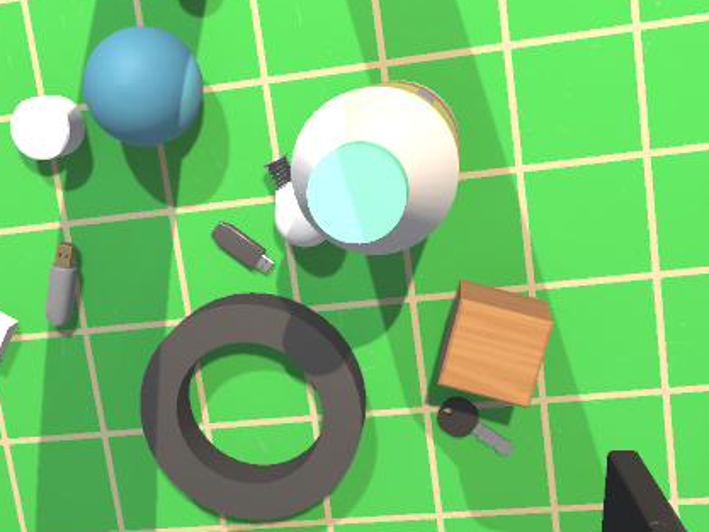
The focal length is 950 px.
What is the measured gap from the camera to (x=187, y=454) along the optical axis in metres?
0.490

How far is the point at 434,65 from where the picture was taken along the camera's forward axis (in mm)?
459

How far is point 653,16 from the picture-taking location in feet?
1.457

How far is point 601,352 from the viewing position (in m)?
0.480

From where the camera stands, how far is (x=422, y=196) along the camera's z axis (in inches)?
12.45

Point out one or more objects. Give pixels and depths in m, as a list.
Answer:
- key [470, 424]: 0.492 m
- bottle [373, 177]: 0.283 m
- ball [143, 85]: 0.421 m
- block [495, 344]: 0.441 m
- bulb [288, 208]: 0.454 m
- plug [242, 247]: 0.484 m

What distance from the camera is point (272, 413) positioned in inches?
19.93

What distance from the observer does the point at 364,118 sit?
1.038 feet
